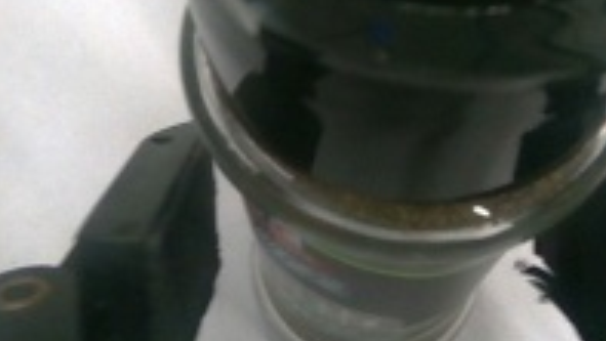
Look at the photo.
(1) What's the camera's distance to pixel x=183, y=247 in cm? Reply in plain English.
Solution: It's roughly 7.7 cm from the lens.
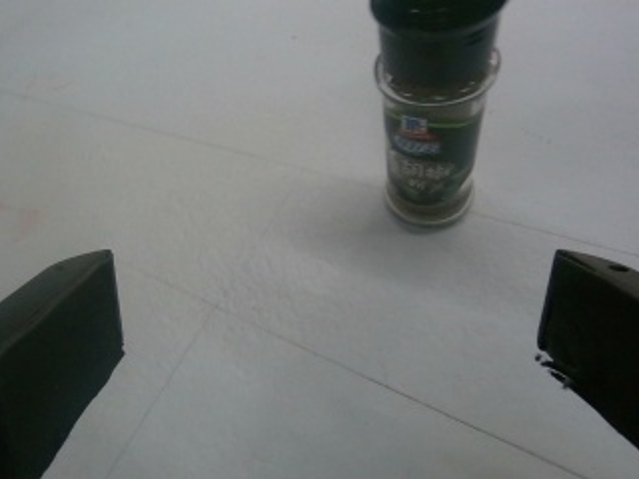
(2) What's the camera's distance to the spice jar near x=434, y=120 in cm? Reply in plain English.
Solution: It's roughly 15.6 cm from the lens.
